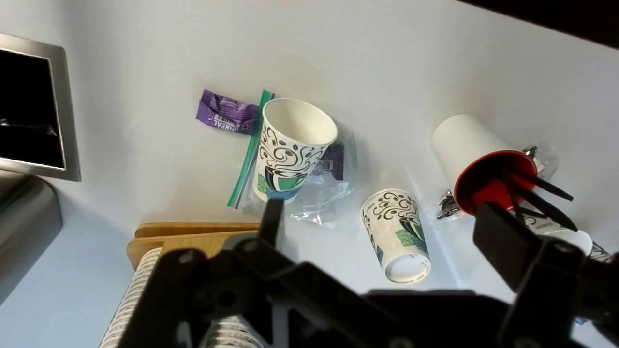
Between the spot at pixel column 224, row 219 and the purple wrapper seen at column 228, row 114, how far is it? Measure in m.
About 0.186 metres

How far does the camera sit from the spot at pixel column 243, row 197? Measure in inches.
About 20.5 inches

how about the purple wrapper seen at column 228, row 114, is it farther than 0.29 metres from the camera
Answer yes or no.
Yes

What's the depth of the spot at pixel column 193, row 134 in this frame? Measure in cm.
About 46.1 centimetres

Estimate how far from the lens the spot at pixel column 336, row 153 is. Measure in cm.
About 46.6 centimetres

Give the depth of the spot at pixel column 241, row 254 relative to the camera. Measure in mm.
About 111 millimetres

